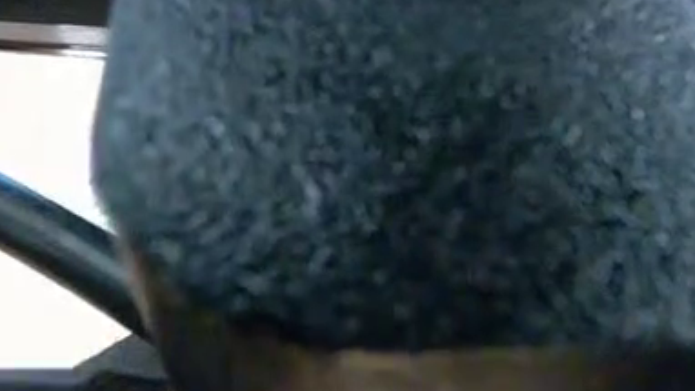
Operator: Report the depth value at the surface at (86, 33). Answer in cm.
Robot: Around 10.9 cm.
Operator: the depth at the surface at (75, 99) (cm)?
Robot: It's about 24.2 cm away.
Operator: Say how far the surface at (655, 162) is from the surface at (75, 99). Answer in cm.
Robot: The distance is about 24.5 cm.
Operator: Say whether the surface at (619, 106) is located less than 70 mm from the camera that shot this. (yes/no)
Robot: Yes
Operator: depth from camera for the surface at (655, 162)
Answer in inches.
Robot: The camera is 1.6 in from the surface at (655, 162).
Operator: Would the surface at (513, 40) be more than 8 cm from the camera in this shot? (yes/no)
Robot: No
